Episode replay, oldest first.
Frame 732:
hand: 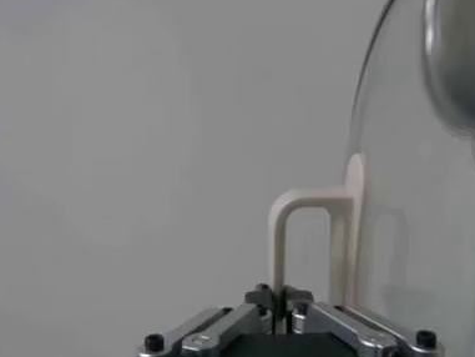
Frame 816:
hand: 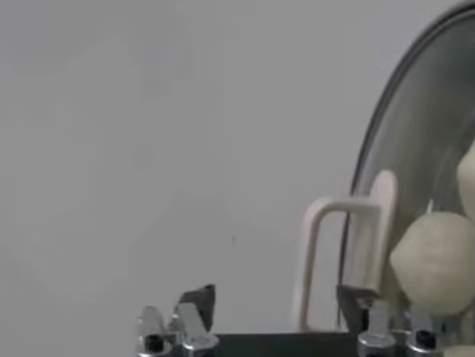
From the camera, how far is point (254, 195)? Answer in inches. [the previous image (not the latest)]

approximately 23.3 in

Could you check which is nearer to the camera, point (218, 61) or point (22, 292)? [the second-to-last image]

point (218, 61)

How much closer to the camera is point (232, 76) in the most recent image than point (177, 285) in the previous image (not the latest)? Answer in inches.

3.5 in

